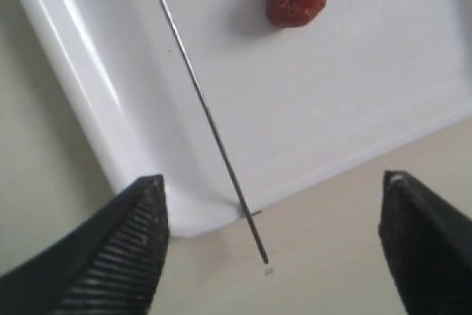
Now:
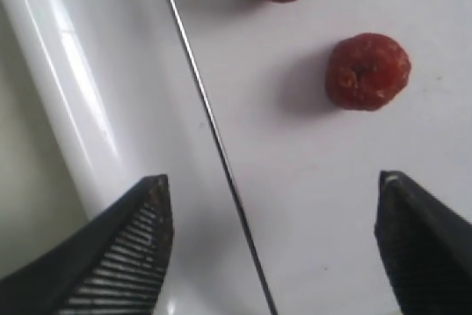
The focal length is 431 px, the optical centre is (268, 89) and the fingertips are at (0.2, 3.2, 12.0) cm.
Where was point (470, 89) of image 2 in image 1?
[372, 9]
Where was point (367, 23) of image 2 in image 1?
out of view
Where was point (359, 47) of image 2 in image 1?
out of view
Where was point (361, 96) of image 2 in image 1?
[293, 13]
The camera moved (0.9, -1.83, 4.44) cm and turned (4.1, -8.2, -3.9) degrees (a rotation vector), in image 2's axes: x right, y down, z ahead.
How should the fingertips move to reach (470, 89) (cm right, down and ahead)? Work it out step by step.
Match in image 1: (372, 9)
Lens distortion: small
Corrected for the turn = (372, 9) rotated by (-4.1, 8.2, 3.9) degrees = (443, 47)
Disparity in y = 47 - 89 = -42 px
Pixels from centre = 47 - 89 = -42 px
Depth = (focal length × move down - pixels from centre × move ahead) / disparity = (431 × (-1.83) - (-42) × 4.44) / (-42) = (-788.73 - (-186.48)) / (-42) = -602.25 / (-42) = 14.3 cm
Right of the camera = (x - centre x) × depth / focal length = (470 - 268) × 14.3 / 431 = 6.7 cm
Down from the camera = (y - centre y) × depth / focal length = (89 - 89) × 14.3 / 431 = 0.0 cm
Offset = (right, down, depth) - fingertips = (6.7, 0.0, 14.3) - (0.2, 3.2, 12.0) = (6.5, -3.2, 2.3) cm
Between the fingers? no
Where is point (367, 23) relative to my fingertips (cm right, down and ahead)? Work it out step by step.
Match in image 1: out of view, so can't triangulate
Estimated depth ≈ 14.6 cm
Right of the camera = (x - centre x) × depth / focal length = (367 - 268) × 14.6 / 431 = 3.4 cm
Down from the camera = (y - centre y) × depth / focal length = (23 - 89) × 14.6 / 431 = -2.2 cm
Offset = (right, down, depth) - fingertips = (3.4, -2.2, 14.6) - (0.2, 3.2, 12.0) = (3.2, -5.4, 2.6) cm
Between the fingers? no
